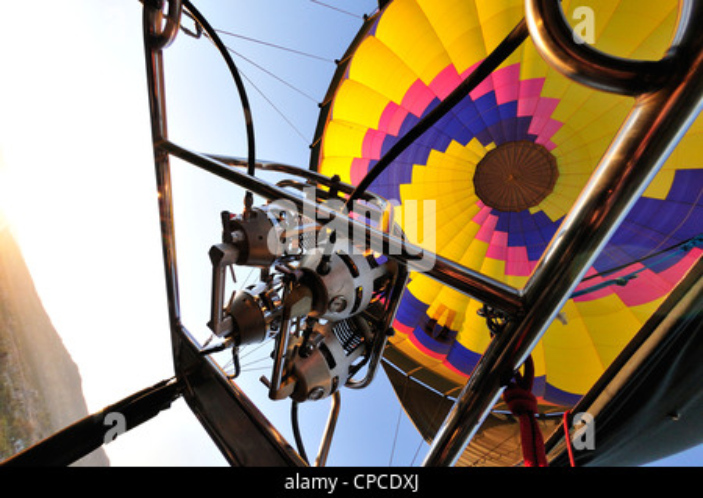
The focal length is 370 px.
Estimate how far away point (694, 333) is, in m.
0.655
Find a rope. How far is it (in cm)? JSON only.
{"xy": [527, 416], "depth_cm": 68.7}
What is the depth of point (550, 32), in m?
0.488
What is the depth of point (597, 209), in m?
0.488
